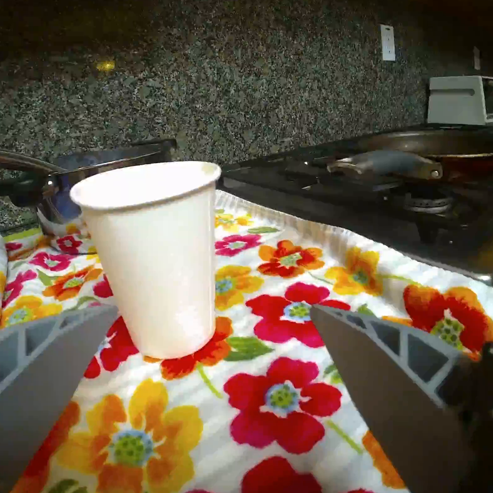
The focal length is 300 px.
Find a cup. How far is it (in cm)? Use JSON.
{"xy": [148, 214], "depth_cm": 13.6}
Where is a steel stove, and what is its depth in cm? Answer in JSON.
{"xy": [466, 226], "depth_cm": 23.3}
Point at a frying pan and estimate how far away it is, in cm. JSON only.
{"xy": [430, 147], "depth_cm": 45.0}
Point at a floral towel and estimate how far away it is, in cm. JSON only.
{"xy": [242, 435], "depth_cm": 13.0}
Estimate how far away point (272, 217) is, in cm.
36.7
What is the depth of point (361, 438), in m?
0.118
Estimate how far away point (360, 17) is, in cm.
79.0
